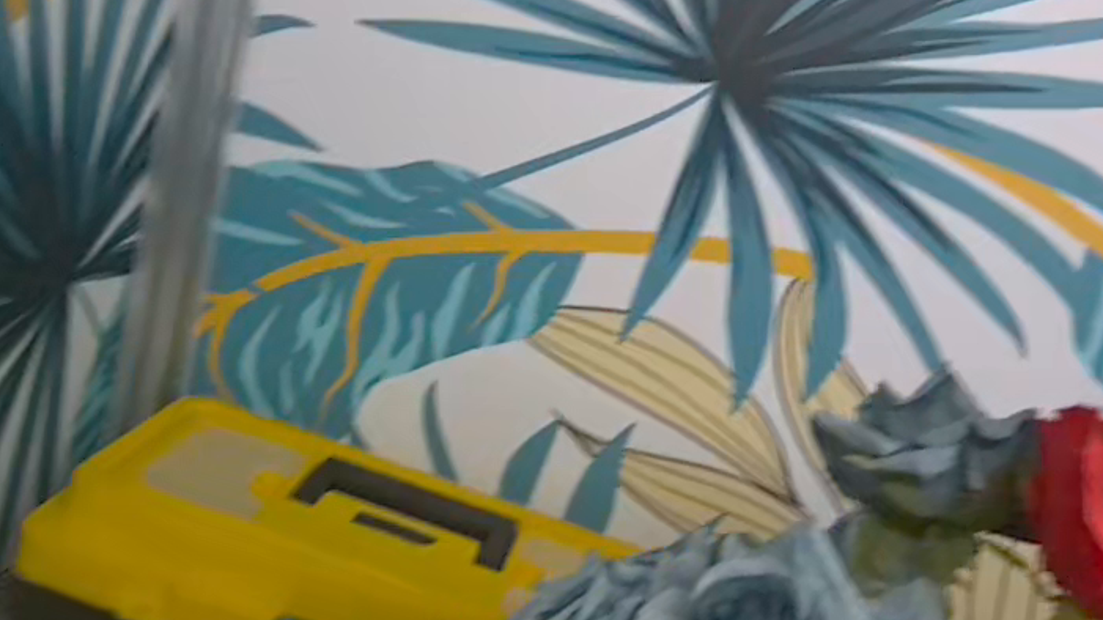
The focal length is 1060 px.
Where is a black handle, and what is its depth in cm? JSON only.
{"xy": [354, 480], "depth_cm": 65.2}
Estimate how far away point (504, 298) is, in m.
0.681
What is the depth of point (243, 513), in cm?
57.9
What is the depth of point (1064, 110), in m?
0.625
